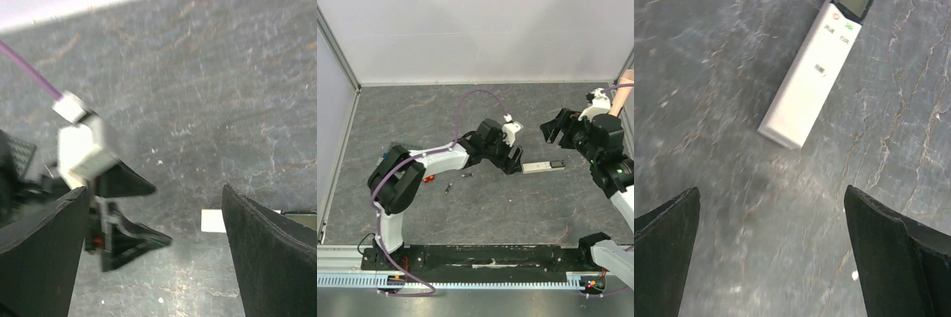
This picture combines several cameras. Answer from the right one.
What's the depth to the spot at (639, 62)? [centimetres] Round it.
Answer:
Estimated at 18 centimetres.
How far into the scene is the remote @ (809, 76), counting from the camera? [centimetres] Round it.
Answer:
It's 19 centimetres away.
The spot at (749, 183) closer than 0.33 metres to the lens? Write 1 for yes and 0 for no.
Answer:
1
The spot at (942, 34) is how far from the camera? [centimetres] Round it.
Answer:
About 27 centimetres from the camera.
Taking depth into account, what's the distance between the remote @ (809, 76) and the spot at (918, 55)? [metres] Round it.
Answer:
About 0.12 metres apart.
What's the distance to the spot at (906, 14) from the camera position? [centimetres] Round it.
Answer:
Depth: 25 centimetres.
